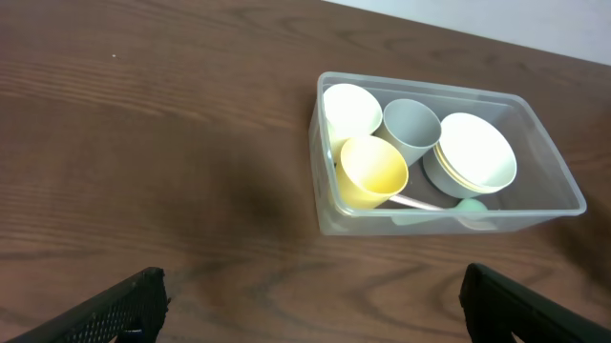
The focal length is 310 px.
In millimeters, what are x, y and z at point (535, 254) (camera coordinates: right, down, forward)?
(319, 116, 431)

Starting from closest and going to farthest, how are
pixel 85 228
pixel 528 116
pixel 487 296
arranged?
pixel 487 296, pixel 85 228, pixel 528 116

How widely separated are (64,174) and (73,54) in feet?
0.626

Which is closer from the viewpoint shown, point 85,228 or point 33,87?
point 85,228

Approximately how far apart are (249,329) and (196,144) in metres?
0.227

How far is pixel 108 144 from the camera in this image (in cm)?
36.5

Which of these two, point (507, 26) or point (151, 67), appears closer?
point (151, 67)

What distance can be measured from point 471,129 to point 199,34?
44.0 cm

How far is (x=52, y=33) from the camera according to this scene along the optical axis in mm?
427

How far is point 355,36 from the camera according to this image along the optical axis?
0.587 m

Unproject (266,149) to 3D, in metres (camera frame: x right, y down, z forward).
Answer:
(-0.055, -0.031, 0.414)

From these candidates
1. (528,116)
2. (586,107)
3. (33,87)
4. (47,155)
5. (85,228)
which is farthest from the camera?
(586,107)

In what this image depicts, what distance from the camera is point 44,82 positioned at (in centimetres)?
38.7

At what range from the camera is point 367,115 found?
372 mm

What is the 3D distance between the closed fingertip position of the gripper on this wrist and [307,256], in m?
0.266

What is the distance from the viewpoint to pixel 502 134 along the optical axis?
1.499 ft

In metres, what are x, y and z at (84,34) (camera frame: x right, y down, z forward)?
(-0.320, -0.197, 0.439)

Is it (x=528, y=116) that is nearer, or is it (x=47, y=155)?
(x=47, y=155)

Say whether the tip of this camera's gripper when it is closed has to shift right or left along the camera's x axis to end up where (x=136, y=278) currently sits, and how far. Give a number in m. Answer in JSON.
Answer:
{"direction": "left", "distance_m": 0.045}

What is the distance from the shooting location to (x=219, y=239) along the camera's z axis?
1.115ft

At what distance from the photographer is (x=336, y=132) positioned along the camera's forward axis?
348 mm

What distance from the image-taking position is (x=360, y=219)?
30.7cm

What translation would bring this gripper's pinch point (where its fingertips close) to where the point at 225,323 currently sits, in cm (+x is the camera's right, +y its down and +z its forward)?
(-7.9, 11.4, 20.6)

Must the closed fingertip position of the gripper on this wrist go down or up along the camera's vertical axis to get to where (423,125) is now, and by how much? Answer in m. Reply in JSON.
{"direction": "up", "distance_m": 0.094}

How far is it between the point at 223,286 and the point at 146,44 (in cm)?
37.2

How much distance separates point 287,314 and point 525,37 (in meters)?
0.813

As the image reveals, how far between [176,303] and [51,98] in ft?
0.981
